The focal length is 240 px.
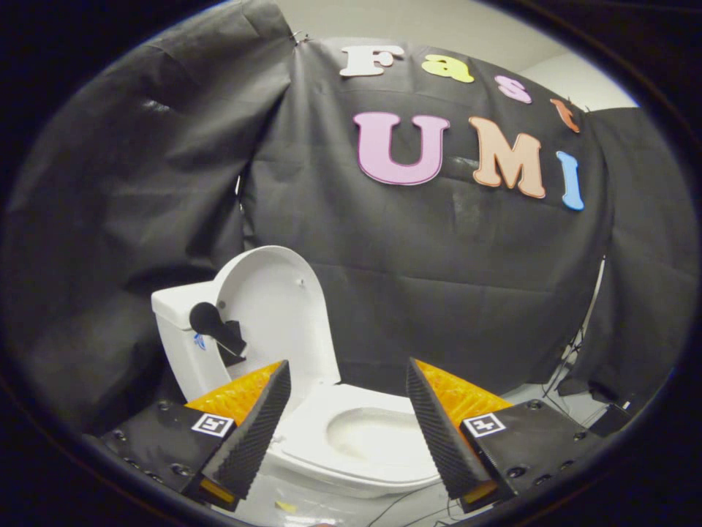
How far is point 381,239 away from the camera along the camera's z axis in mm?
693

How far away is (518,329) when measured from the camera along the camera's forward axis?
2.222 feet

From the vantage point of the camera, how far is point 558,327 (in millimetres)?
663

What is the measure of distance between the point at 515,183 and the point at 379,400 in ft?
2.738

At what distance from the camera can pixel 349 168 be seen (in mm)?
679

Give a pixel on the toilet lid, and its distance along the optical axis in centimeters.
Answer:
[278,307], 44.1 centimeters

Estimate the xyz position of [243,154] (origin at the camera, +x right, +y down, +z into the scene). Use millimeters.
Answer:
(-331, -387, 617)

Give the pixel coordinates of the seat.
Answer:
(322, 439)

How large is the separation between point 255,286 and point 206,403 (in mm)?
318

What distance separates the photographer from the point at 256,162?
0.690 meters

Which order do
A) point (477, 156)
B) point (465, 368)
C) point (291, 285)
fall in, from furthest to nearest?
point (465, 368)
point (477, 156)
point (291, 285)

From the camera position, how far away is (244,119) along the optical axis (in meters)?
0.543

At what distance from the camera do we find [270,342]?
1.350 feet

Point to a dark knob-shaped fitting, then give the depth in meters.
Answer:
(216, 326), 0.250 meters

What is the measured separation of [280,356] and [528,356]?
2.998 feet

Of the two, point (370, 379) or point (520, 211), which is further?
point (370, 379)

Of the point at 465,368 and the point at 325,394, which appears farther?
the point at 465,368

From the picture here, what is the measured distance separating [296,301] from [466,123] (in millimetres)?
793

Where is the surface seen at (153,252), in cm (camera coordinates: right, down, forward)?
(-42.3, -3.2, 38.3)

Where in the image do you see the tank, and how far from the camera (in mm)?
[175,307], 261 mm

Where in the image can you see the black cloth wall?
(124, 219)

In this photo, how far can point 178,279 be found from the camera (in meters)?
0.459
